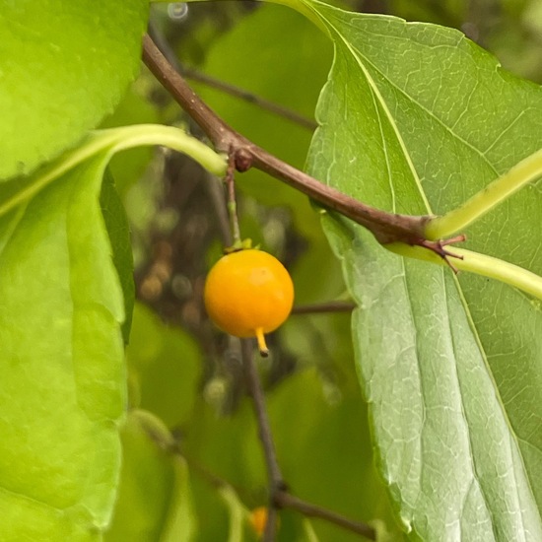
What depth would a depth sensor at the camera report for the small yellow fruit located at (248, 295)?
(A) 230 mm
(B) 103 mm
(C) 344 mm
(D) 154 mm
(B) 103 mm
